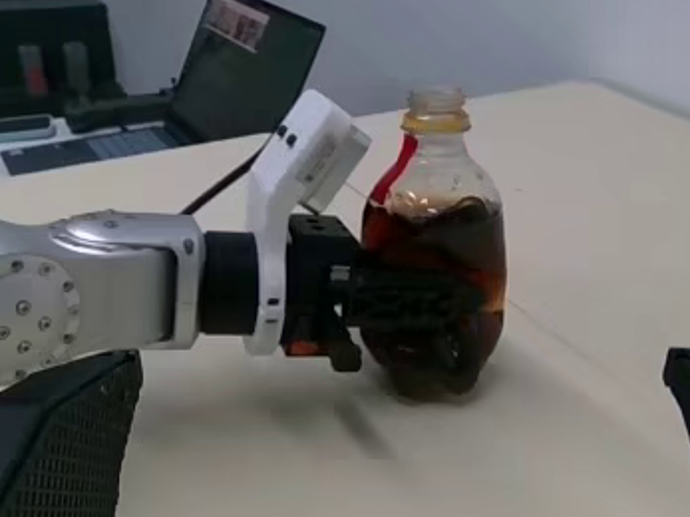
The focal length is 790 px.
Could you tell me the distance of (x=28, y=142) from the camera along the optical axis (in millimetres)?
1026

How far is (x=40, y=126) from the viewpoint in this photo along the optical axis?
3.490ft

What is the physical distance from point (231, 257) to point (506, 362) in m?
0.171

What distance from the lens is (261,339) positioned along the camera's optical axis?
0.362 metres

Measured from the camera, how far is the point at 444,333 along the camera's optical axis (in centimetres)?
39.2

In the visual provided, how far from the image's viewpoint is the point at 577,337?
0.461m

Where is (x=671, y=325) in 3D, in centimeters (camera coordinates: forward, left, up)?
(47.7, -19.5, -4.0)

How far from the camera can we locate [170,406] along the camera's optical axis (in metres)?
0.386

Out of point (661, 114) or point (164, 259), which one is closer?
point (164, 259)

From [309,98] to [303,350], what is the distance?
0.117 meters

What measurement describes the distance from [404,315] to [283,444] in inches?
3.31

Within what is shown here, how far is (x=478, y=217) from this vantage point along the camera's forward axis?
381 mm

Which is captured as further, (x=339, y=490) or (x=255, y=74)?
(x=255, y=74)

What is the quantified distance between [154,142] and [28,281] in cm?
79.4

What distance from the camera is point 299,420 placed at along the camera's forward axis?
1.261 ft

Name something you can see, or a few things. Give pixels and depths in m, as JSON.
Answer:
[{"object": "bottle", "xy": [432, 251], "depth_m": 0.380}]

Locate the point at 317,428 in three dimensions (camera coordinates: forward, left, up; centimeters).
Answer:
(37.9, 1.4, -8.2)
